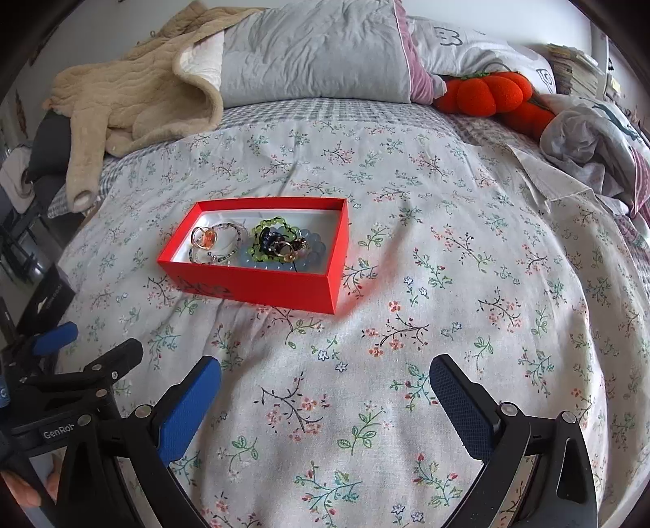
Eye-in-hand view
Under 9.9 inches from the camera, pixel (491, 126)? Answer yes or no.
No

Quick one: depth of pixel (538, 343) in inches? Roughly is fine.
Relative to the camera, pixel (538, 343) sits at a depth of 7 inches.

Which is farther away in this picture, pixel (447, 288) or pixel (490, 206)?
Between pixel (447, 288) and pixel (490, 206), the more distant from the lens is pixel (490, 206).

Is pixel (164, 237) farther from the camera than pixel (317, 103)? Answer yes or no.
No

what's the real distance pixel (491, 126) to pixel (447, 288)
Measure in inches. Roughly is fine.
A straight line from pixel (491, 126) to pixel (447, 288) would be 23 inches long.

How much distance lies between pixel (490, 206) and pixel (164, 237), point to point in inches? Roughly is fine.
The 3D distance between pixel (490, 206) and pixel (164, 237) comes to 19 inches.

What is the depth value of pixel (438, 232) in inches? Roughly is fine.
Relative to the camera, pixel (438, 232) sits at a depth of 11 inches.

Find the distance between pixel (538, 343) and pixel (438, 232). Measure in inches. Roughly is fine.
The distance of pixel (538, 343) from pixel (438, 232) is about 7 inches.

